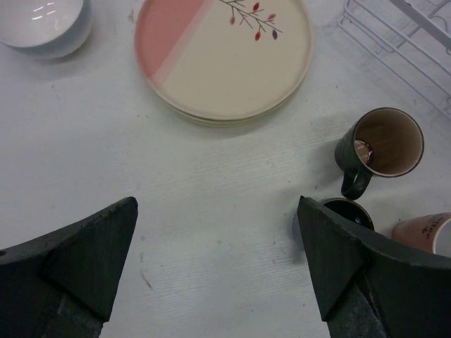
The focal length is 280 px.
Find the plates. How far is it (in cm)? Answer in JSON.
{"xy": [226, 56], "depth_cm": 31.7}
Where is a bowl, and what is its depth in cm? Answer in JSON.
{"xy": [41, 24], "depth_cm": 34.0}
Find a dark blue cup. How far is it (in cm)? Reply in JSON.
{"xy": [349, 211], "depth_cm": 26.0}
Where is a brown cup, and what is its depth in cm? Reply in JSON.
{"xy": [384, 144], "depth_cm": 30.9}
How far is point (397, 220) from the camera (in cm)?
32.8
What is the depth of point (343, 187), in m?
0.29
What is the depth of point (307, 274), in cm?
32.1
